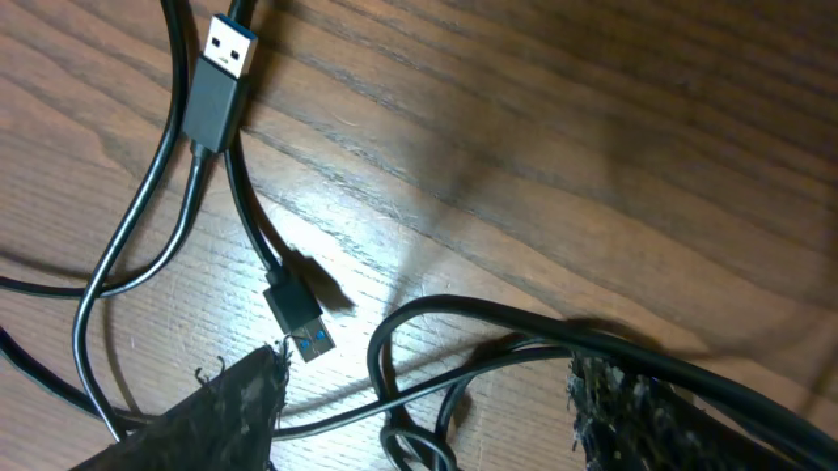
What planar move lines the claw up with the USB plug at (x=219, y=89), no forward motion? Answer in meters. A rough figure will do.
left 0.06 and up 0.06

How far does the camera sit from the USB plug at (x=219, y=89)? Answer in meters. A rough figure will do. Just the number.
0.12

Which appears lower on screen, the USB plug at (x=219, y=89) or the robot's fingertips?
the robot's fingertips

